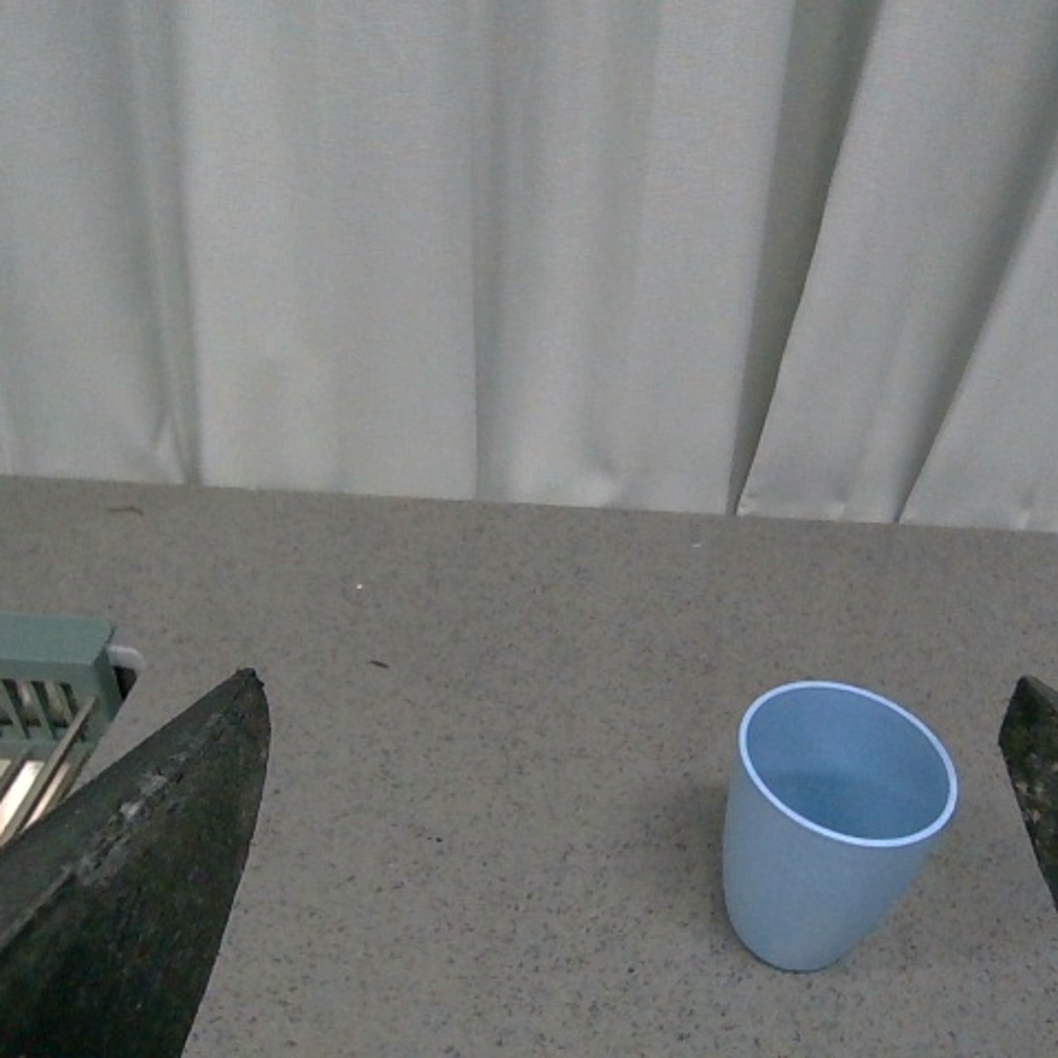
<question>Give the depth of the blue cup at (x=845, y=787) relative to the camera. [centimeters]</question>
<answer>The blue cup at (x=845, y=787) is at a depth of 37.1 cm.</answer>
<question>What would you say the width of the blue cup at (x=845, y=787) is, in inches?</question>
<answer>Width-wise, the blue cup at (x=845, y=787) comes in at 2.8 in.</answer>
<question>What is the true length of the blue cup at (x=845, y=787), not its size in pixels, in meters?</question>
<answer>Along its longest axis, the blue cup at (x=845, y=787) measures 0.114 m.</answer>
